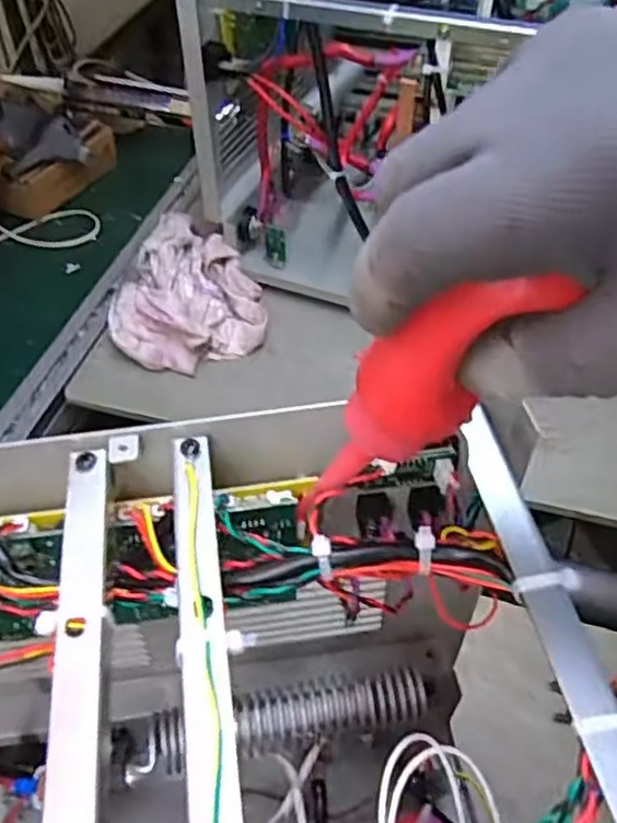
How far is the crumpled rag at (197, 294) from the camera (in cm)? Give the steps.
Edges: (221, 234), (143, 367)
True size: about 16.3 cm
Size in pixels = sqrt((221 - 143)^2 + (367 - 234)^2) = 154 px
Focal length: about 720 px
Distance from the camera = focal length * true size / size in pixels = 720 * 16.3 / 154 = 76.2 cm
